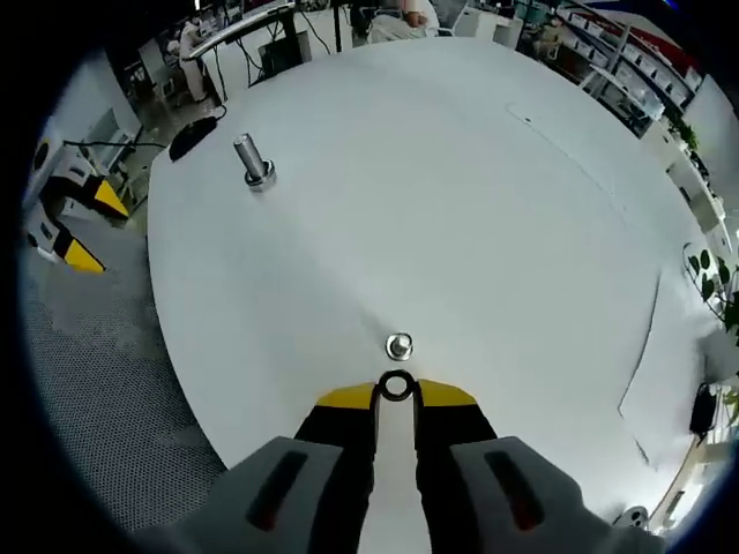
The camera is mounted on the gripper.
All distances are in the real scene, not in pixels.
Question: How long would a straight line from point column 262, row 389 to point column 217, row 193 be? Tell me briefly.
Answer: ~0.239 m

Question: How much distance separates the camera from point column 213, row 306? Answer in a sentence.
Answer: I'd estimate 0.189 m.

Question: Which is farther out, point column 217, row 193 or point column 449, row 92? Answer in a sentence.
Answer: Point column 449, row 92 is more distant.

Question: Camera-to-point column 262, row 389 range? Tell me briefly.
Answer: Close to 0.164 m.

Question: Can you see whether point column 478, row 234 or point column 314, row 347 is farther from the camera? Tell me briefly.
Answer: Point column 478, row 234, I'd say.

